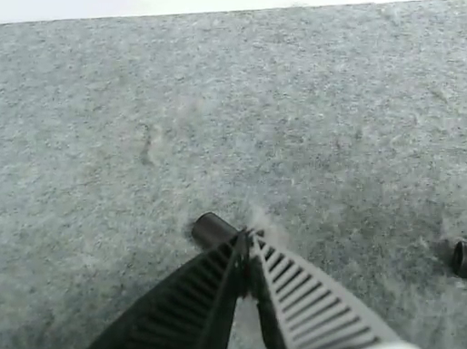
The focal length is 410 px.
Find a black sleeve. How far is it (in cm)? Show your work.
Location: (213, 228)
Edges: (198, 245), (224, 220)
Apparent span = √((224 − 198)² + (245 − 220)²) = 36 px
True span ≈ 1.9 cm
Distance = focal length × true span ÷ apparent span = 410 × 1.9 ÷ 36 = 21.6 cm
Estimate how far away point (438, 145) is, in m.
0.269
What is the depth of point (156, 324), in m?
0.088
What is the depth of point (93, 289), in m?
0.209
